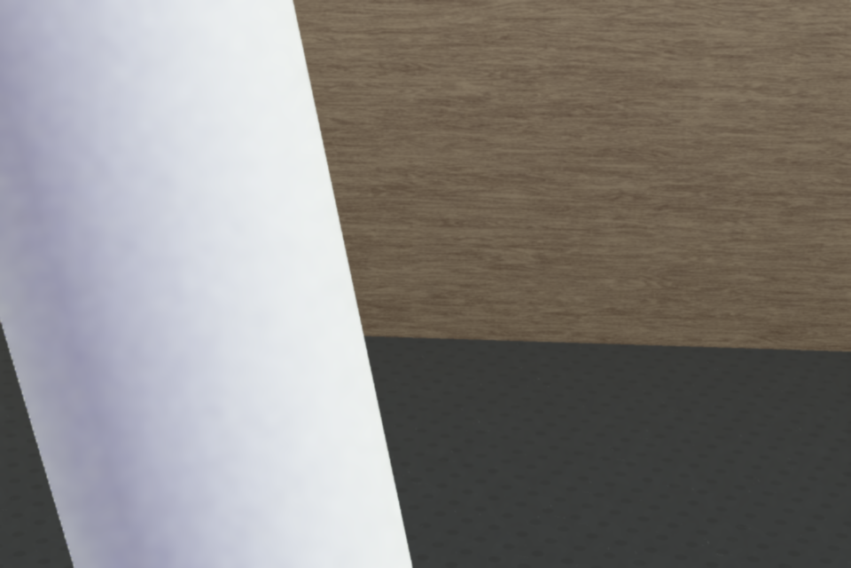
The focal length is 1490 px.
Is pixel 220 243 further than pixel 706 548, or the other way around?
pixel 706 548

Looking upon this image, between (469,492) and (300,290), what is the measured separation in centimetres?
241.8

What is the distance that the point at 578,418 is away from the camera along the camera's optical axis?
10.012 feet

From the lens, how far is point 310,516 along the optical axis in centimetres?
32.8

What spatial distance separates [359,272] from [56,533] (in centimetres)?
116.6

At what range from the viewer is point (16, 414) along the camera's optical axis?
304.3 cm

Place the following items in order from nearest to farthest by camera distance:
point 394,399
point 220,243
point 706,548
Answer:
point 220,243
point 706,548
point 394,399

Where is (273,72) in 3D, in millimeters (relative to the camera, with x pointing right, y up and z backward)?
(-31, 44, -309)

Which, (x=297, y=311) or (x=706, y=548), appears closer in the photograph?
(x=297, y=311)

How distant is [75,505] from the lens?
13.00 inches

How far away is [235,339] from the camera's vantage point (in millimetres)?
310

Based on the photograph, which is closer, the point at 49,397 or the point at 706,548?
the point at 49,397

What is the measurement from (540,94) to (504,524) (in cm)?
114.2

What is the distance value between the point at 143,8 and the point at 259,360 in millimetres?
77

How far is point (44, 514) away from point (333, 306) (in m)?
2.394

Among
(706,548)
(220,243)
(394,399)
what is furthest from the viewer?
(394,399)

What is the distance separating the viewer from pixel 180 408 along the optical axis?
31.1 centimetres

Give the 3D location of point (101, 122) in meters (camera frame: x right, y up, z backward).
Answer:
(-0.063, 0.031, -0.290)

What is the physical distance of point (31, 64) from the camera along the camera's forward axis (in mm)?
287

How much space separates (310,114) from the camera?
12.93 inches

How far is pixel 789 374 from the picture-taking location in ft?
10.859

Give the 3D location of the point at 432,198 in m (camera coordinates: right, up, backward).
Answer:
(0.015, 0.197, -3.434)

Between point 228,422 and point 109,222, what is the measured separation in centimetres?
4.9
